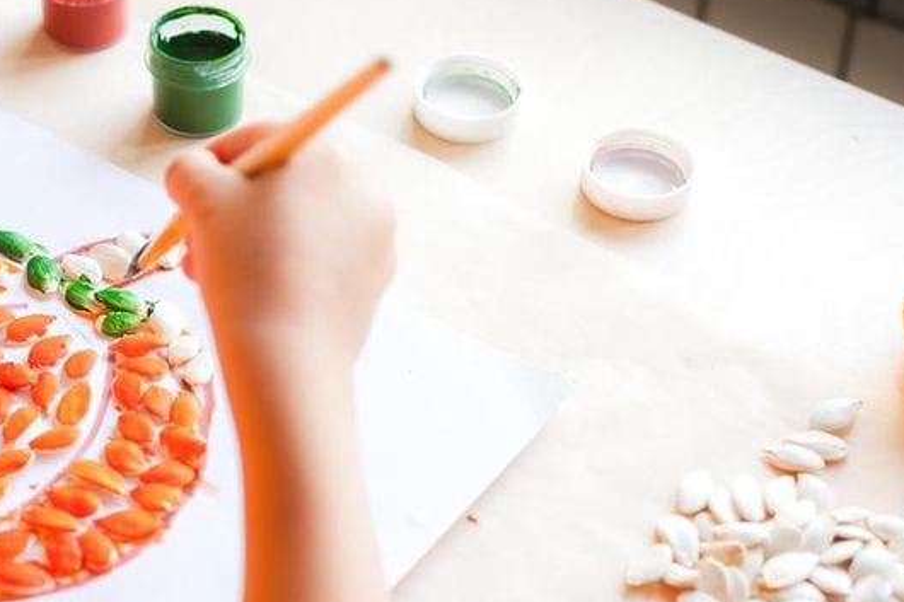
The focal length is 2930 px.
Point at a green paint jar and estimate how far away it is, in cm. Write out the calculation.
Pixel: (197, 70)
Edge pixels: (197, 7), (198, 137)
Size in pixels = √((198 − 197)² + (137 − 7)²) = 130 px
Physical size ≈ 4.3 cm
Depth = focal length × physical size ÷ size in pixels = 2930 × 4.3 ÷ 130 = 96.9 cm
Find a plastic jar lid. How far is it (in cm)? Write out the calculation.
Pixel: (468, 98)
Edge pixels: (411, 104), (521, 94)
Size in pixels = √((521 − 411)² + (104 − 94)²) = 110 px
Physical size ≈ 3.8 cm
Depth = focal length × physical size ÷ size in pixels = 2930 × 3.8 ÷ 110 = 101.2 cm
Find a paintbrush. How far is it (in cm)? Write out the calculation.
Pixel: (272, 150)
Edge pixels: (125, 273), (391, 60)
Size in pixels = √((391 − 125)² + (273 − 60)²) = 341 px
Physical size ≈ 9.4 cm
Depth = focal length × physical size ÷ size in pixels = 2930 × 9.4 ÷ 341 = 80.8 cm
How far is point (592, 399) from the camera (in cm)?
88.5
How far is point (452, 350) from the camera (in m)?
0.898
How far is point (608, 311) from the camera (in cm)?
91.0
